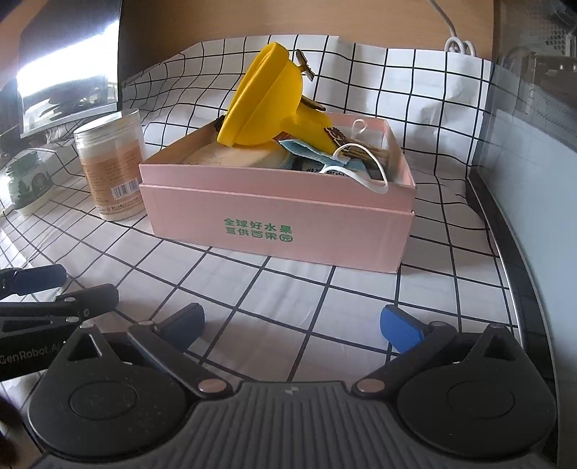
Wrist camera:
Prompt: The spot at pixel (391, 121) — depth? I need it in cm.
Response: 32.0 cm

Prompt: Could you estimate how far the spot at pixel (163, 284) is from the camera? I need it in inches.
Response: 6.8 in

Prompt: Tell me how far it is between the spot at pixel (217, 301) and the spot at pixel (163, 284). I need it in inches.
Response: 1.8 in

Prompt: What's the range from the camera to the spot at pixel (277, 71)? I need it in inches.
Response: 6.0 in

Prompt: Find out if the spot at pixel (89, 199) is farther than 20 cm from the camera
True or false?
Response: true

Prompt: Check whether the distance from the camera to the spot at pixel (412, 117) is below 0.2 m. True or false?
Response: false

